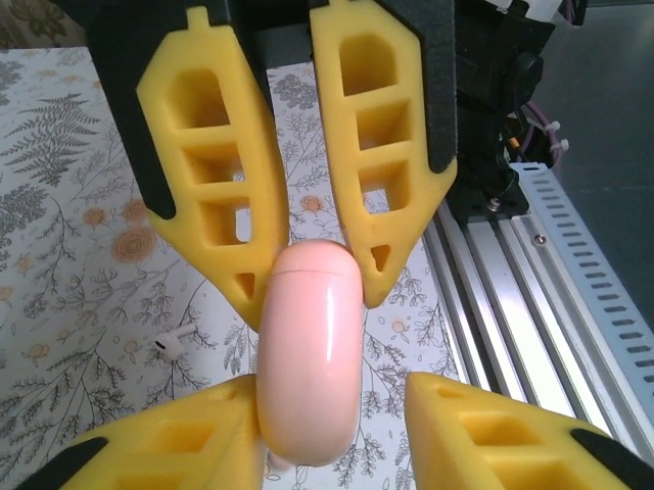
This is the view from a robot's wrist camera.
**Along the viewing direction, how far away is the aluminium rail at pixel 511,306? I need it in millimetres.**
It's about 319mm away.

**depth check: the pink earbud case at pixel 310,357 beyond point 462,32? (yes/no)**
no

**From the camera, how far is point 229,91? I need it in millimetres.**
The camera is 74mm from point 229,91.

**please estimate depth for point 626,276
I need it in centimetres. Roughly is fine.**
I'd say 34cm.

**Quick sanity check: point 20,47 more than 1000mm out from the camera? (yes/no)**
no

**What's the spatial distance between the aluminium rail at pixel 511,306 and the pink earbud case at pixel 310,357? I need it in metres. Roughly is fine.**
~0.29m

